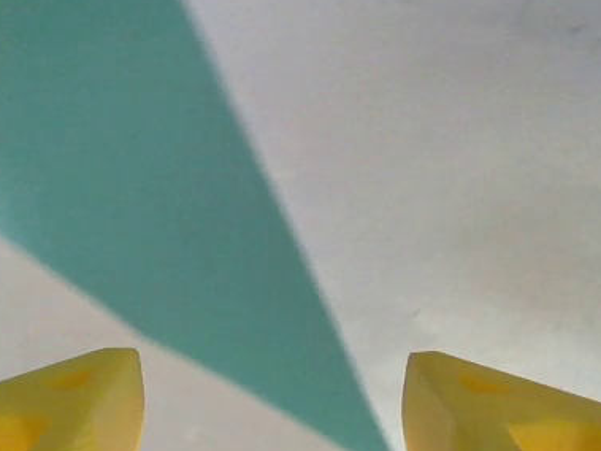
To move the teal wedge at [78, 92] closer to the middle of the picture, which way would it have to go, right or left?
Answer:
right
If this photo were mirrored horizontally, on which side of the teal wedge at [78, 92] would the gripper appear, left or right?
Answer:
left
